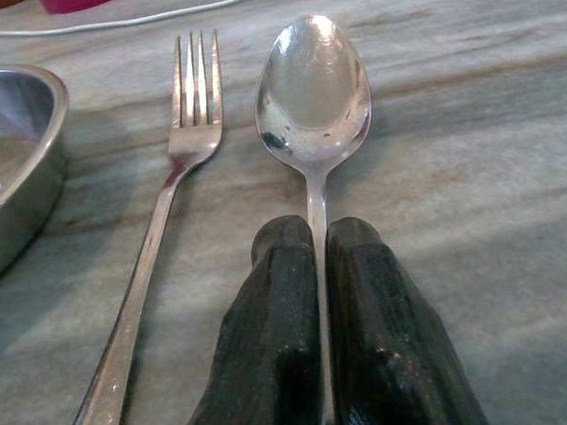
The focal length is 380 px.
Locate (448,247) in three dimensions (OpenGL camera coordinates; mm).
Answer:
(42, -9, -96)

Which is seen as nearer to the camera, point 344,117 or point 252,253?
point 252,253

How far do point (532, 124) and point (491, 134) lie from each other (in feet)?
0.045

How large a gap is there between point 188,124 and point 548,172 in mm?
124

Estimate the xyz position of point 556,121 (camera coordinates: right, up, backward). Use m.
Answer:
(0.088, 0.029, -0.119)

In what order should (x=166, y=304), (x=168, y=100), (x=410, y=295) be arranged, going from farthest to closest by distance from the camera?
(x=168, y=100) > (x=166, y=304) > (x=410, y=295)

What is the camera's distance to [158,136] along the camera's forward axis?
15.2 centimetres

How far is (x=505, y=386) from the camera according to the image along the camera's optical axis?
0.241ft

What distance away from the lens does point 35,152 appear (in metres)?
0.112

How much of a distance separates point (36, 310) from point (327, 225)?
0.278 feet

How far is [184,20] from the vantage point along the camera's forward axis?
0.241 metres

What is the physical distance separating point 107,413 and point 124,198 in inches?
2.77

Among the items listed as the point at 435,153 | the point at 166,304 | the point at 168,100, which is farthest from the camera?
the point at 168,100

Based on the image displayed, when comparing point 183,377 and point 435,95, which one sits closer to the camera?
point 183,377

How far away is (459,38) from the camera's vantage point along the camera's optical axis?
0.164 metres

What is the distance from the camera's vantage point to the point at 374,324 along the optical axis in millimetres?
64

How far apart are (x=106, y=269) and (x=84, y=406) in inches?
1.49

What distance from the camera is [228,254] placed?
0.107 m

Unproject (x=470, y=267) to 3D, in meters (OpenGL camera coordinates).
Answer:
(0.046, -0.013, -0.092)

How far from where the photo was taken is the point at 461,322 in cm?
8.3

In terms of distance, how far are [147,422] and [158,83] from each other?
0.501 ft

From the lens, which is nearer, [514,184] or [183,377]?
[183,377]

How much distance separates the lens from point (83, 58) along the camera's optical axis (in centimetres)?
22.7
